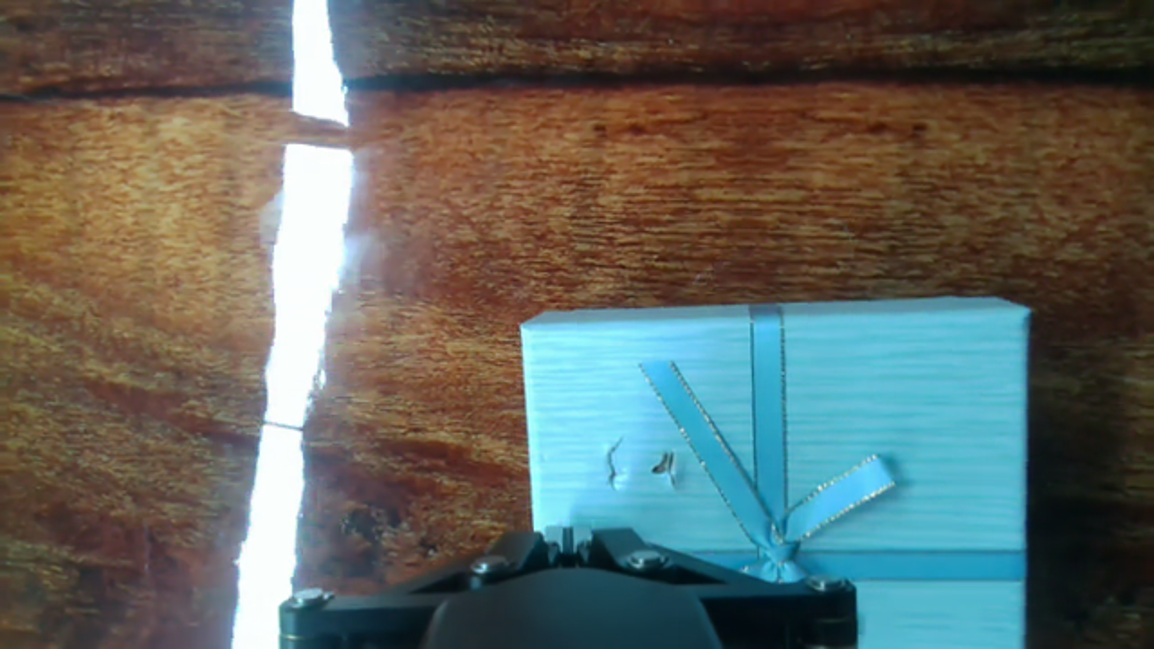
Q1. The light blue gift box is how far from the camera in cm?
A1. 23.8 cm

